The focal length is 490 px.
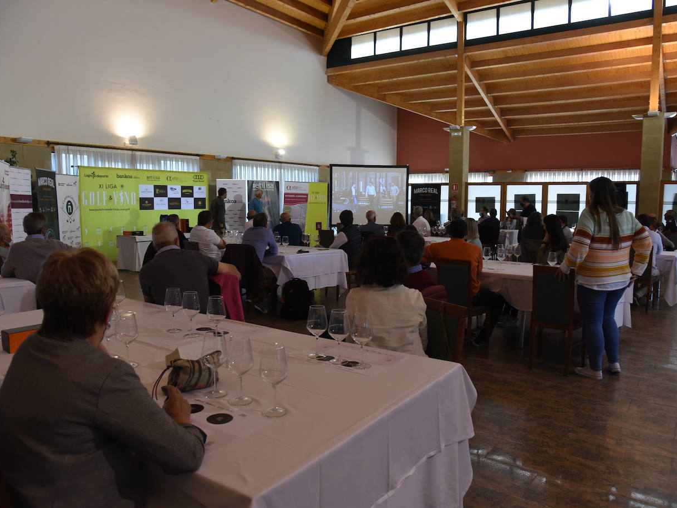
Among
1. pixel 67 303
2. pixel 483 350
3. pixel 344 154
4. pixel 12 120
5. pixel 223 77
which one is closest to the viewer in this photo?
pixel 67 303

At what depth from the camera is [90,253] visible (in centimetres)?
135

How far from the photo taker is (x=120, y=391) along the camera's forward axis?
1157mm

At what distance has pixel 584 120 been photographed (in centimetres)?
1445

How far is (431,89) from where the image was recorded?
1436cm

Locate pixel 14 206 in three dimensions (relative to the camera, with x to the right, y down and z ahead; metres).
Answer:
(-5.50, -0.81, 8.42)

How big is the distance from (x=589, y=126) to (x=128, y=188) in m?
13.1

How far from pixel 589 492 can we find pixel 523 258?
5255 mm

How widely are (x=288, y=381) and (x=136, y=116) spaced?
1008cm

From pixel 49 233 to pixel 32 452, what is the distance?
348 inches

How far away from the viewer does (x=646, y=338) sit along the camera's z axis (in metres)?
5.18

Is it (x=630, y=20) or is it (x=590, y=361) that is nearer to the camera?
(x=590, y=361)

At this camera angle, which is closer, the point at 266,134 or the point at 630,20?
the point at 630,20

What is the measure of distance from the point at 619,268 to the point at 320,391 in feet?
9.92

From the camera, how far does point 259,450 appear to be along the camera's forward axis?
129cm

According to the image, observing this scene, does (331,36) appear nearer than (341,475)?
No

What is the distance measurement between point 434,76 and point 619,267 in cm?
1095

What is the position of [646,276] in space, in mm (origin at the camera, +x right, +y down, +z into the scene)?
(3828, 279, 6117)

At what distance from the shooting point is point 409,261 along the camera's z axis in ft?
11.4

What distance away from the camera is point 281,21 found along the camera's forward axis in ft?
43.0

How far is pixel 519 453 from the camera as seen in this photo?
110 inches

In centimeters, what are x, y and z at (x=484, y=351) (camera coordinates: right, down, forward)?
(139, 93, 471)

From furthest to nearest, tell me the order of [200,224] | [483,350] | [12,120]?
[12,120]
[200,224]
[483,350]
